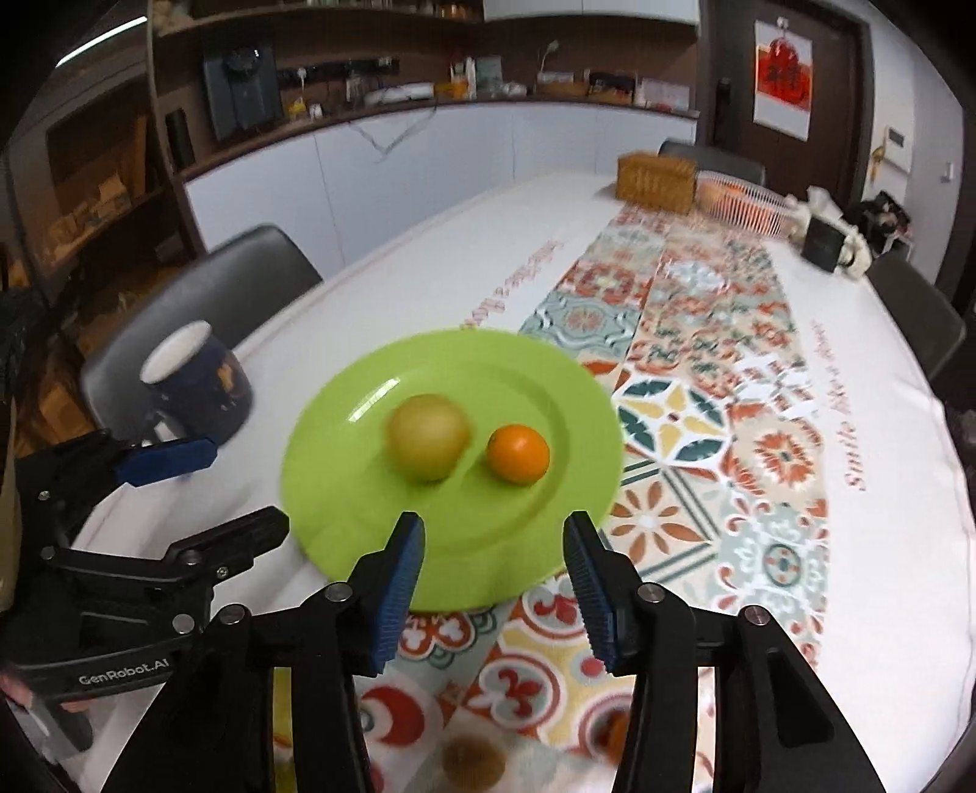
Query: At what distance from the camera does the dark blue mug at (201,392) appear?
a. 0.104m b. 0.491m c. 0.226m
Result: c.
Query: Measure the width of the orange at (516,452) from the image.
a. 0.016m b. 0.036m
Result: b.
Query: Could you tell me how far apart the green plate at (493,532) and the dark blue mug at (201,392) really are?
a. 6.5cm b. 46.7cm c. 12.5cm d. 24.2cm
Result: d.
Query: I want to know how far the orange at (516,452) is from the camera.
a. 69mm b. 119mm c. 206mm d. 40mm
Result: c.
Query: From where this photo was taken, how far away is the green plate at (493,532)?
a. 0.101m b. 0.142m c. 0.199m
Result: c.
